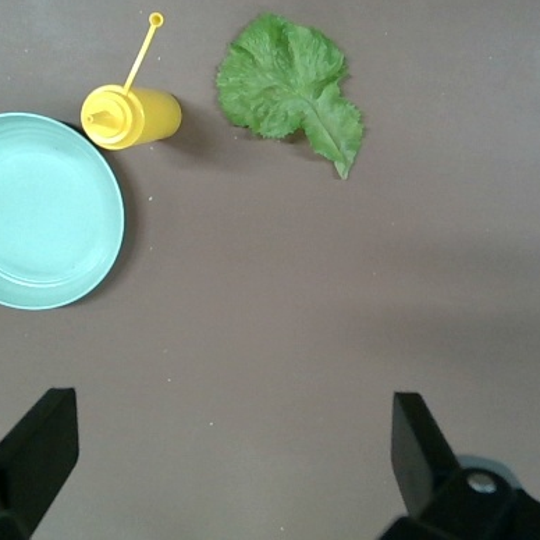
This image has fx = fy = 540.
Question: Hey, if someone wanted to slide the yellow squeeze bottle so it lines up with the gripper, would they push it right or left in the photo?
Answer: Right.

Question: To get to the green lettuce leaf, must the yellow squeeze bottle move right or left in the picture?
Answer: Right.

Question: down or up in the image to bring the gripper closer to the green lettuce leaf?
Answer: Up.

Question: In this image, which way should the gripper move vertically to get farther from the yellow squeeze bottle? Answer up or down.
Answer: Down.

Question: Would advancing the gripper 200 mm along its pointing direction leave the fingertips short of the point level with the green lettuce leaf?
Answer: Yes.

